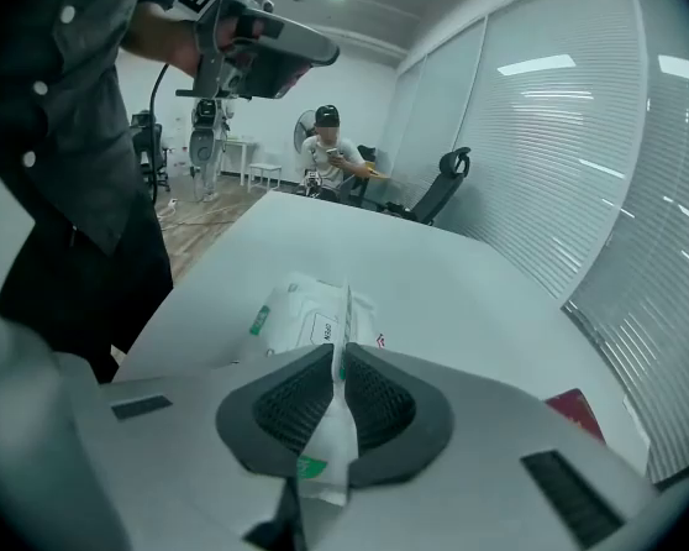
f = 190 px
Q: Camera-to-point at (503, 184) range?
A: Roughly 27.3 inches.
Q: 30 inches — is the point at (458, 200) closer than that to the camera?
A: No.
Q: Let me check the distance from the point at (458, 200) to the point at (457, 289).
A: Approximately 37.1 inches.
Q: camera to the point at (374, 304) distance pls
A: About 11.0 inches from the camera.
